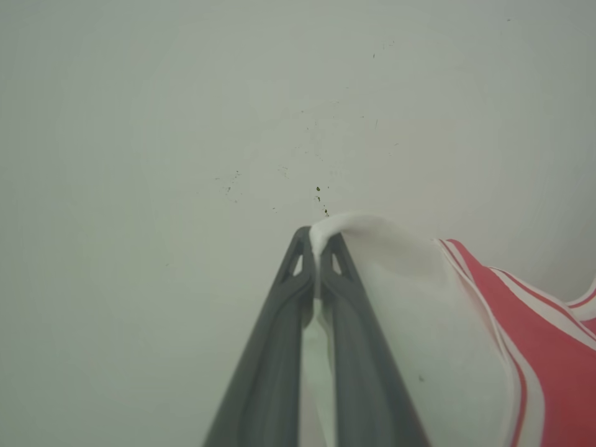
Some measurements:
[INFO] the surface at (107, 19) distance from the pale wall near (117, 124): 11.2cm
[INFO] sensor-to-surface at (66, 81) distance: 33.0cm
[INFO] dist the surface at (194, 20) to the surface at (67, 171): 21.4cm
[INFO] distance from camera to the pale wall near (117, 124): 34.1cm
[INFO] the surface at (194, 20) camera range: 33.7cm
[INFO] distance from camera to the surface at (100, 66): 33.2cm
[INFO] the surface at (107, 19) range from camera: 32.7cm
